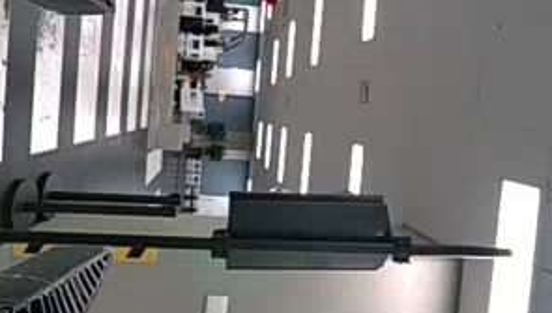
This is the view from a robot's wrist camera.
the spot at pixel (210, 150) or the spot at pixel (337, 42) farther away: the spot at pixel (210, 150)
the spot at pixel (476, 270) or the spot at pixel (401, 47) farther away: the spot at pixel (401, 47)
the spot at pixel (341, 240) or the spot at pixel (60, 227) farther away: the spot at pixel (60, 227)
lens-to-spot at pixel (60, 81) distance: 8 ft
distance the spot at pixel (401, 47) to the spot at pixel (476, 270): 7 ft
